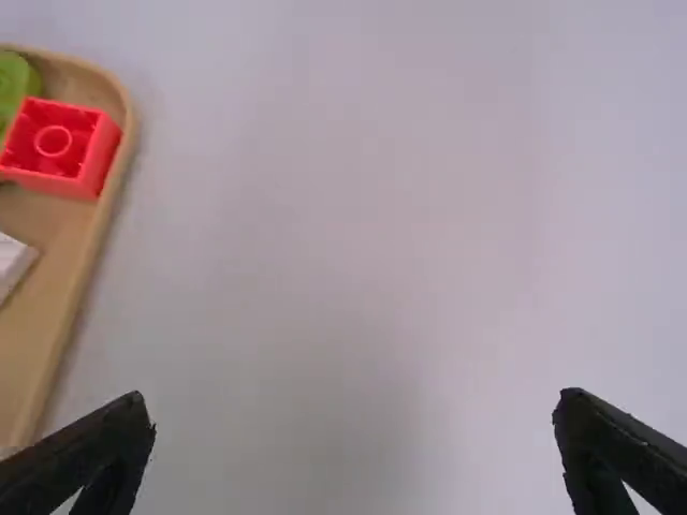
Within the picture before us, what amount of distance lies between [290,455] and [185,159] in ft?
0.44

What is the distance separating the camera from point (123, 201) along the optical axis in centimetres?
17.9

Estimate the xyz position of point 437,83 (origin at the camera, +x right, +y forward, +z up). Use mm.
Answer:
(42, 208, 89)

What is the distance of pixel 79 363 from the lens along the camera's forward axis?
16.2cm

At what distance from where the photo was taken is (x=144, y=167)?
18.4cm

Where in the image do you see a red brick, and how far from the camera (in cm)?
(55, 144), 16.1 cm

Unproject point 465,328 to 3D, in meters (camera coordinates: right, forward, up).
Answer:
(0.048, 0.178, -0.029)

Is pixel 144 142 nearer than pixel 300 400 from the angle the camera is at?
No

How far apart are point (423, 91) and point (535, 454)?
170 millimetres

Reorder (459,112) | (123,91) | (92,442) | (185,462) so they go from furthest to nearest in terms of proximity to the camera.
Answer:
(459,112), (123,91), (185,462), (92,442)

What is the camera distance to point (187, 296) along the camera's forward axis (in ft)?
0.56

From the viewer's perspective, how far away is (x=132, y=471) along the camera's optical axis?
0.09 meters

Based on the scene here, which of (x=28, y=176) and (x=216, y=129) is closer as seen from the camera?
(x=28, y=176)

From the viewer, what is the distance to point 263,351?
16.9cm

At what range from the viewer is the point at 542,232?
0.630 ft

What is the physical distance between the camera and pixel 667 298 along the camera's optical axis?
0.19 meters

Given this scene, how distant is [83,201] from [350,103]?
125 mm

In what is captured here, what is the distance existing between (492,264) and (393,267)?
0.04 m
